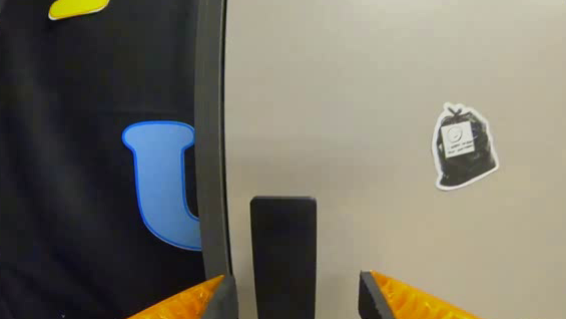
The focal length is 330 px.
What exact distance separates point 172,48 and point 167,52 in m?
0.015

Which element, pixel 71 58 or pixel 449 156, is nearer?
pixel 449 156

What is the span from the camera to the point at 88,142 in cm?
65.4

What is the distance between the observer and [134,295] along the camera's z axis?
0.683 meters

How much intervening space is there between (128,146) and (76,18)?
0.398 meters

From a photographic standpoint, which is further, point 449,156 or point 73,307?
point 73,307

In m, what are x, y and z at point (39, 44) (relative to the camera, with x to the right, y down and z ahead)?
(-0.620, -0.313, 0.610)

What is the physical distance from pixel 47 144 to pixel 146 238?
1.152 ft

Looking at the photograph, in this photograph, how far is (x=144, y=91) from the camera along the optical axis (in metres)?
0.653

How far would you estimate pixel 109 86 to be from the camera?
64.6 centimetres

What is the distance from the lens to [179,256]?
679 millimetres

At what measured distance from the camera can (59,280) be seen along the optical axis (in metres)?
0.665

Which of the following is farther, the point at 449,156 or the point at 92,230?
the point at 92,230

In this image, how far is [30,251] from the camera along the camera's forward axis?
2.145 feet

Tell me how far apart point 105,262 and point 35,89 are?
0.507m

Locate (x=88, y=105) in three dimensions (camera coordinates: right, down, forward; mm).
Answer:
(-444, -131, 646)

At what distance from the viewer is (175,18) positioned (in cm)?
64.0
